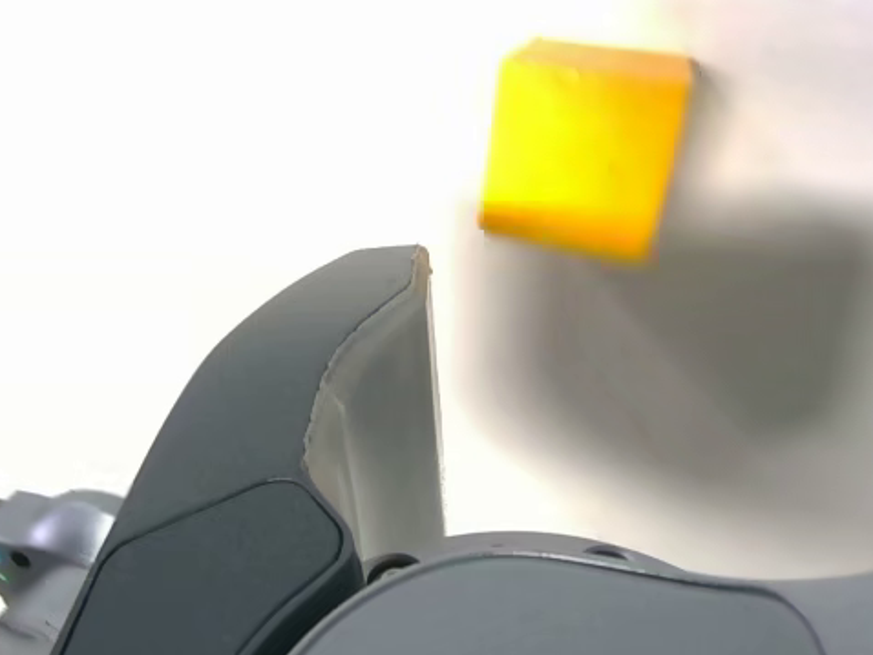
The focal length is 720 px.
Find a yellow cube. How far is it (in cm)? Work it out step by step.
Position in the image: (590, 117)
Opposite edges: (491, 135), (672, 160)
Span in pixels = √((672 - 491)² + (160 - 135)²) = 183 px
Physical span ≈ 3.9 cm
Depth = focal length × physical span / span in pixels = 720 × 3.9 / 183 = 15.3 cm
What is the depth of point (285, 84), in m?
0.21
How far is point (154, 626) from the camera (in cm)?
6.4
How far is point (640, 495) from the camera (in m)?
0.24
